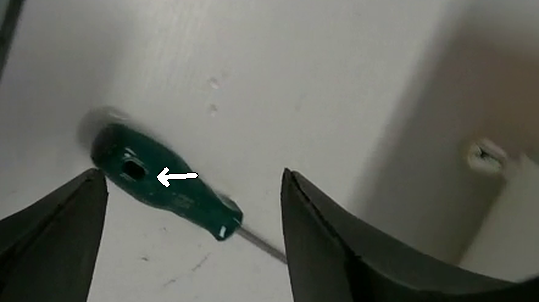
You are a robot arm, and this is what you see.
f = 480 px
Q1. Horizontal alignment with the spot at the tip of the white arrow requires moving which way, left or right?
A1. left

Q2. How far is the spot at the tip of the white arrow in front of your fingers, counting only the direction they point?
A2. 4.9 centimetres

